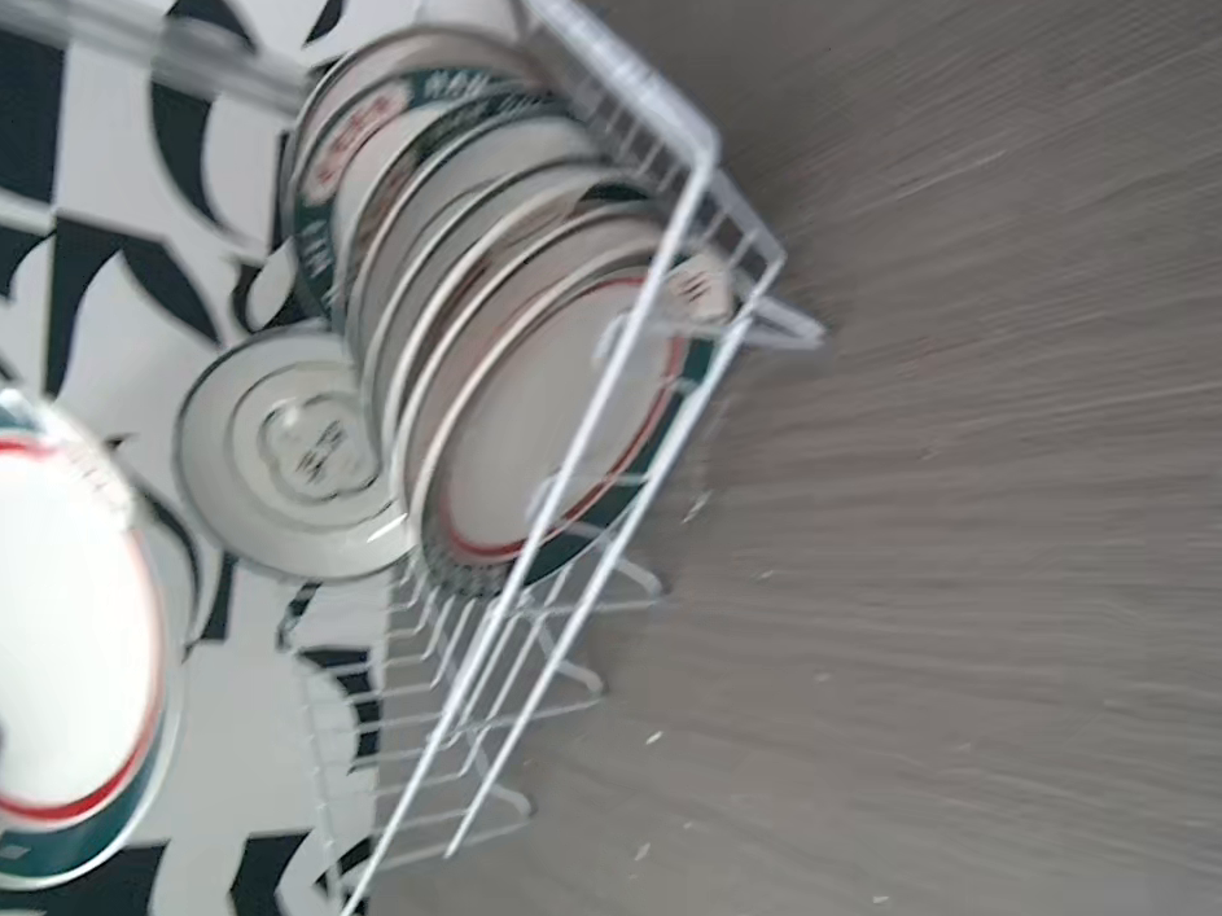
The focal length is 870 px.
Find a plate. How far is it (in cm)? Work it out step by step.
Pixel: (280, 477)
Opposite edges: (238, 347), (321, 579)
Span in the image = √((321 - 238)² + (579 - 347)²) = 246 px
Actual span ≈ 17.4 cm
Depth = focal length × actual span / span in the image = 870 × 17.4 / 246 = 61.5 cm
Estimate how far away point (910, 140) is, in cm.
35.2
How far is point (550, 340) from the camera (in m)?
0.334
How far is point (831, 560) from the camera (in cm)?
37.2
